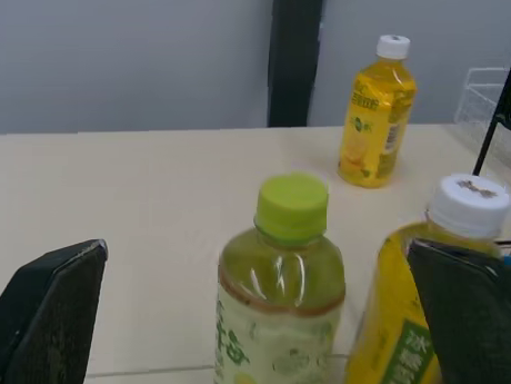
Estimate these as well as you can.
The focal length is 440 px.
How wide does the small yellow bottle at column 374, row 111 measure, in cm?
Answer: 6.3 cm
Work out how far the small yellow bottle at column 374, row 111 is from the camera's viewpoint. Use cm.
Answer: 45.0 cm
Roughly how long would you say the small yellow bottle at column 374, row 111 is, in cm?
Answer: 15.9 cm
